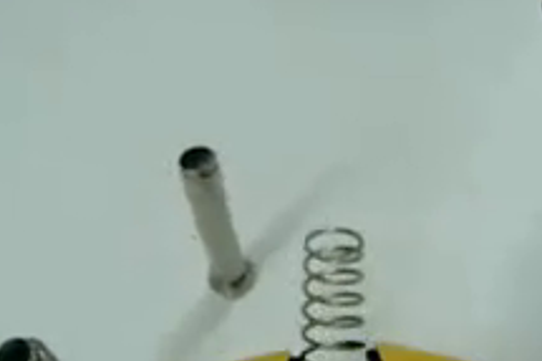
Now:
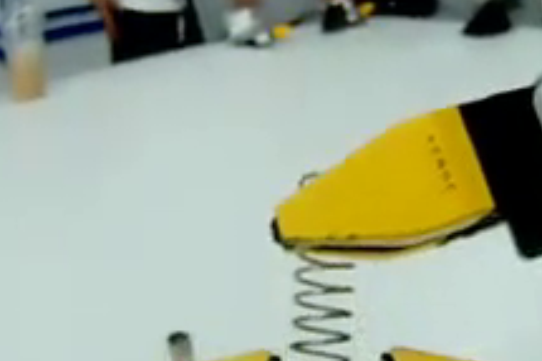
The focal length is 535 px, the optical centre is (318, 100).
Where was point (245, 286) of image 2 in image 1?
[272, 85]
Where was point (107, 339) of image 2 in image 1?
[101, 177]
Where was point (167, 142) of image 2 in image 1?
out of view
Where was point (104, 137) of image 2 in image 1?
out of view
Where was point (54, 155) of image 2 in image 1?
out of view
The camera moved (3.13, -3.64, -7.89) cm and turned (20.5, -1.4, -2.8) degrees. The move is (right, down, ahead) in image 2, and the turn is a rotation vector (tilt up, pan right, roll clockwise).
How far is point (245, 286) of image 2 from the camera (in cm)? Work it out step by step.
Match in image 1: (272, 85)
Lens distortion: too large to triangulate
Depth by eye ≈ 35.8 cm
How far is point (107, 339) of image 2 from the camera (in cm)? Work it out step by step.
Match in image 1: (101, 177)
Lens distortion: too large to triangulate
Depth by eye ≈ 29.6 cm
